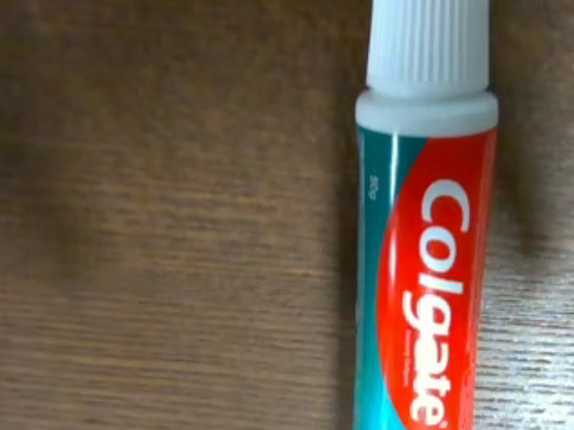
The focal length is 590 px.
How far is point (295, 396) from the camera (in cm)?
12.9
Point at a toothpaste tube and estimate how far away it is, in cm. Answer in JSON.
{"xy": [428, 107], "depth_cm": 8.3}
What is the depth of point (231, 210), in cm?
11.2
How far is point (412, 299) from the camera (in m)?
0.095
